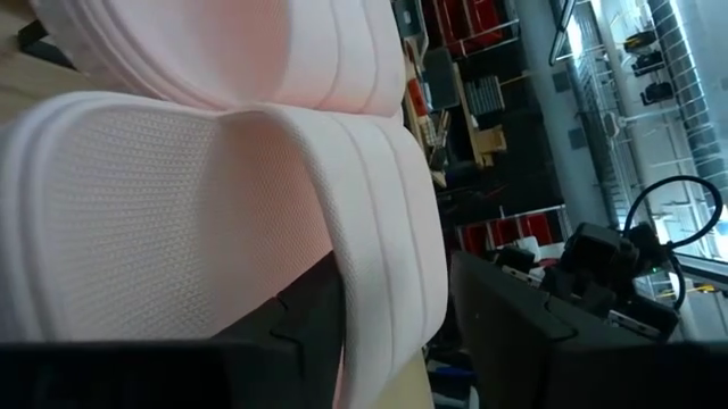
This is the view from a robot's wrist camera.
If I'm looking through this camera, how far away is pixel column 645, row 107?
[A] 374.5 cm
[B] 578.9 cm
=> [A]
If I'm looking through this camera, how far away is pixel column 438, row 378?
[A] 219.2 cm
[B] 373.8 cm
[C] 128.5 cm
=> [A]
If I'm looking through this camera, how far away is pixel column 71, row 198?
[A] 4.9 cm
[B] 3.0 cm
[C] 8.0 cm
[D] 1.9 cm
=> [C]
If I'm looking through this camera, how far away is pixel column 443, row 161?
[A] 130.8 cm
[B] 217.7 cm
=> [B]
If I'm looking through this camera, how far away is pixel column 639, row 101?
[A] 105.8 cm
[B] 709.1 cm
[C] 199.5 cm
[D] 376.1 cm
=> [D]
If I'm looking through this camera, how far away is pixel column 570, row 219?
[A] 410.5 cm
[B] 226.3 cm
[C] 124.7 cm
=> [A]
